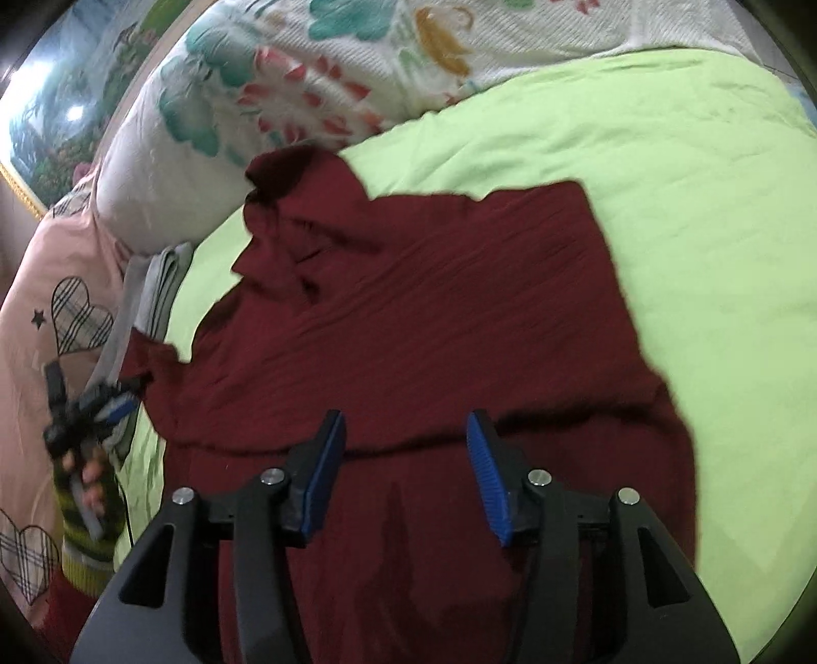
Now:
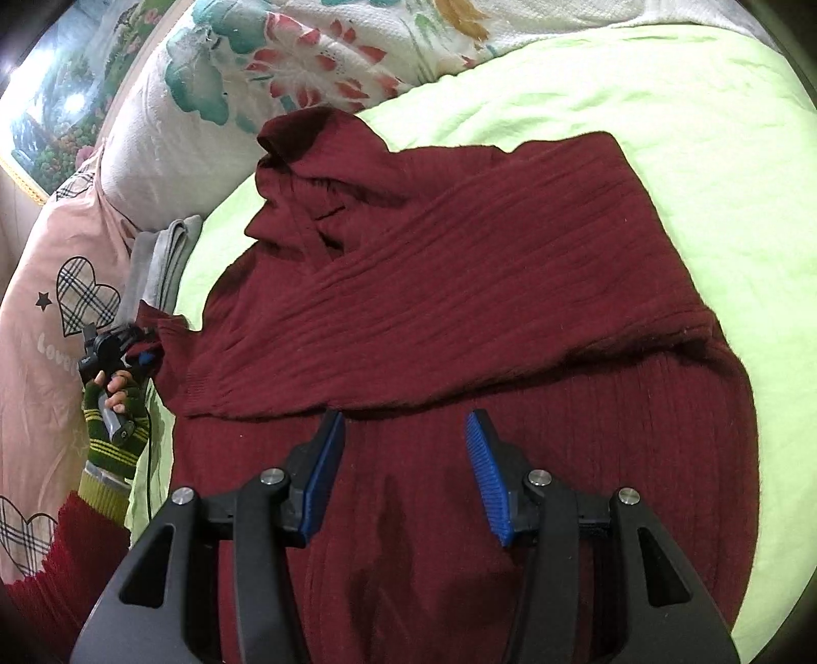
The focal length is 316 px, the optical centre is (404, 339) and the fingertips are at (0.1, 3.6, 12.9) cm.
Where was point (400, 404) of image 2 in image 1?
[374, 449]
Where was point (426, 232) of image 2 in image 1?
[398, 282]
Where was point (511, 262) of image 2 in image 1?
[470, 319]
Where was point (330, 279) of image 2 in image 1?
[306, 326]
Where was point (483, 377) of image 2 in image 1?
[448, 428]
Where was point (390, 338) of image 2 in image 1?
[362, 386]
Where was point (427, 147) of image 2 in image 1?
[403, 195]
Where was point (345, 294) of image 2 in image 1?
[320, 342]
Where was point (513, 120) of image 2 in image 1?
[487, 165]
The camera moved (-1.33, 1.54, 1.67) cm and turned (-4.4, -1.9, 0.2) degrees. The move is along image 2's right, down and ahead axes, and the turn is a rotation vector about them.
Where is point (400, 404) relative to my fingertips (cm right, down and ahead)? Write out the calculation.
In image 1: (374, 449)
Lens distortion: too large to triangulate
Depth by eye ~ 16.7 cm
Right of the camera = (x - centre x) * depth / focal length = (400 - 404) * 16.7 / 316 = -0.2 cm
Down from the camera = (y - centre y) * depth / focal length = (404 - 339) * 16.7 / 316 = 3.4 cm
Offset = (right, down, depth) - fingertips = (-0.2, 3.4, 16.7) - (0.1, 3.6, 12.9) = (-0.3, -0.2, 3.8) cm
Between the fingers? no
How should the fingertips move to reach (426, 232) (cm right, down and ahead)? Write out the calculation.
In image 1: (398, 282)
Lens distortion: too large to triangulate
Depth by eye ~ 20.1 cm
Right of the camera ~ 1.5 cm
Down from the camera ~ -7.1 cm
Offset = (right, down, depth) - fingertips = (1.5, -7.1, 20.1) - (0.1, 3.6, 12.9) = (1.4, -10.7, 7.2) cm
Between the fingers? no
